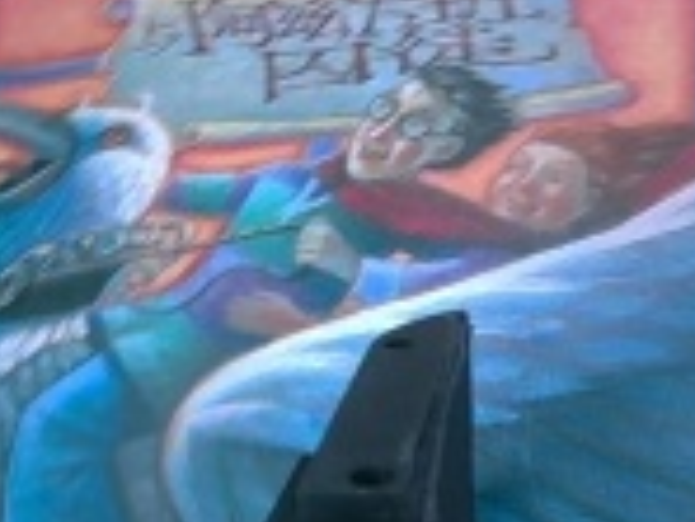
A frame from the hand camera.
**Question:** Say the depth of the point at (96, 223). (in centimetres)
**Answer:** Roughly 13.7 cm

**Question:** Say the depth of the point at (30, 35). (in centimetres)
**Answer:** Roughly 18.0 cm

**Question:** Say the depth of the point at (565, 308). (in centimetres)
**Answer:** Roughly 9.7 cm

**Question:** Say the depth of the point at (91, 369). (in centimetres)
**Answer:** Roughly 11.7 cm

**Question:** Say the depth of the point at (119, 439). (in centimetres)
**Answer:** Roughly 10.8 cm

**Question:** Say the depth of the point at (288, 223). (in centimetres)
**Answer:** Roughly 12.2 cm

